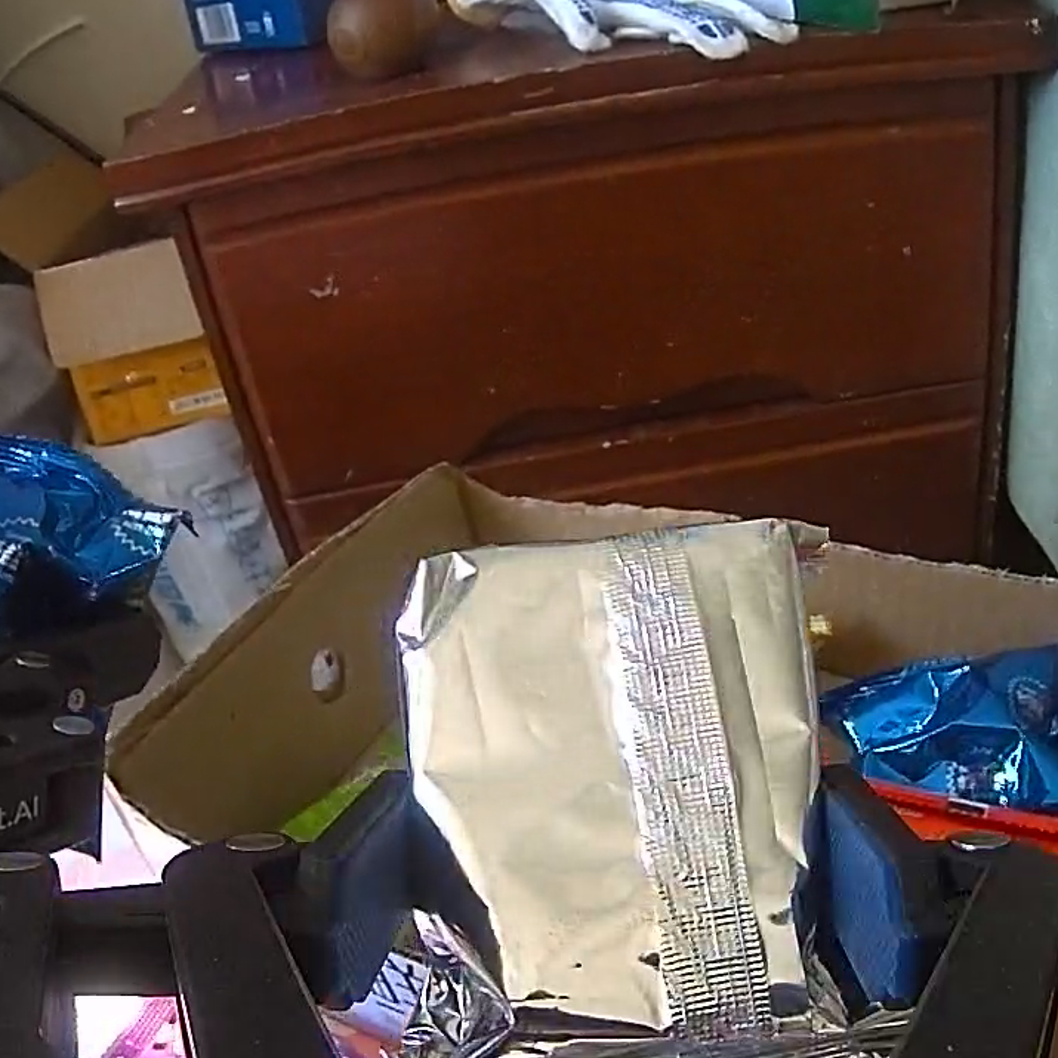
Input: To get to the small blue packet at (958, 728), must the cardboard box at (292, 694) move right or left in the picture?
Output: Right
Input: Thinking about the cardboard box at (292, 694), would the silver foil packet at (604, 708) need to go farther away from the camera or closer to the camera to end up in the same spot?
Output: Farther
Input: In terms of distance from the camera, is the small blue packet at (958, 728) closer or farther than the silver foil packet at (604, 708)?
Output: Farther
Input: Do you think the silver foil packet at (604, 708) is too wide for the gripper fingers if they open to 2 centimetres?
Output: Yes
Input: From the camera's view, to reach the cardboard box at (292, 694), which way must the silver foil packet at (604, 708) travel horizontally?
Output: Left
